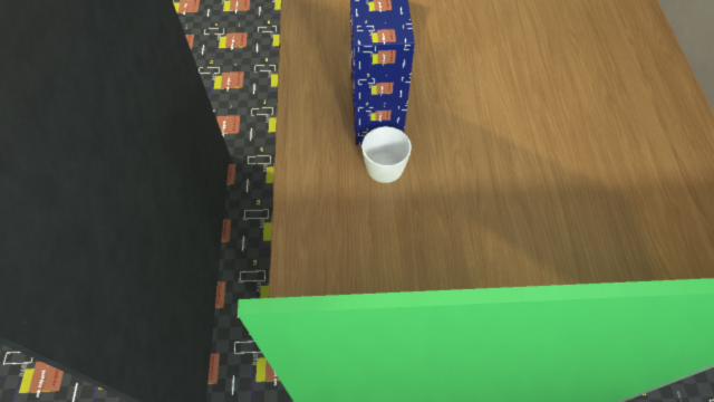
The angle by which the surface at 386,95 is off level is 90 degrees.
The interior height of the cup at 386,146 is 64mm.
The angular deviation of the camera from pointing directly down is 30 degrees.
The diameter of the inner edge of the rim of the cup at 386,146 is 82mm.
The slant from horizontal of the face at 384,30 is 0 degrees.
